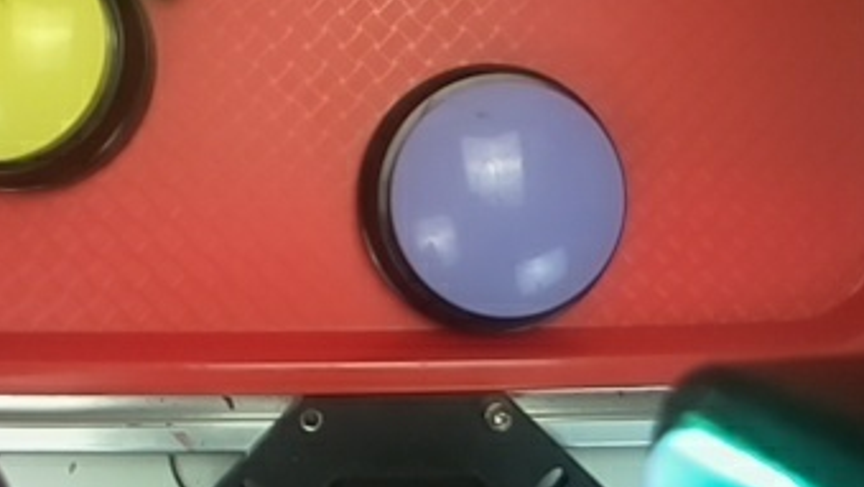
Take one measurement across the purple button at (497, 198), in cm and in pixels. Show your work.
Actual size ≈ 7.6 cm
Edge pixels: (373, 198), (625, 198)
Size in the image = 625 − 373 = 252 px
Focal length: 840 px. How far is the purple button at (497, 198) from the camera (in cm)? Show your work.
Distance from the camera = focal length × actual size ÷ size in the image = 840 × 7.6 ÷ 252 = 25.3 cm
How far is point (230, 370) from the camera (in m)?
0.267
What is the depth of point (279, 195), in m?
0.282
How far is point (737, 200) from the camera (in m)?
0.286
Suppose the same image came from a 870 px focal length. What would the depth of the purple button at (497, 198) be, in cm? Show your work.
Distance from the camera = focal length × actual size ÷ size in the image = 870 × 7.6 ÷ 252 = 26.2 cm
